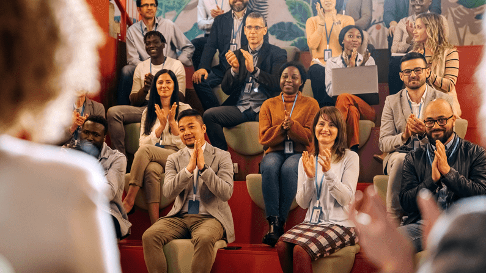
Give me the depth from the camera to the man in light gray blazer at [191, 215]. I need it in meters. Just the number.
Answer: 4.22
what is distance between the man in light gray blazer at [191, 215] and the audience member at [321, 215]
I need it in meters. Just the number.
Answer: 0.78
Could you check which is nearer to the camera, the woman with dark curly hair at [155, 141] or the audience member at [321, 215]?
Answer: audience member
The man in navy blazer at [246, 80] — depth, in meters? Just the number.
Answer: 4.88
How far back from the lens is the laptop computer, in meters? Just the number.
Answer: 4.70
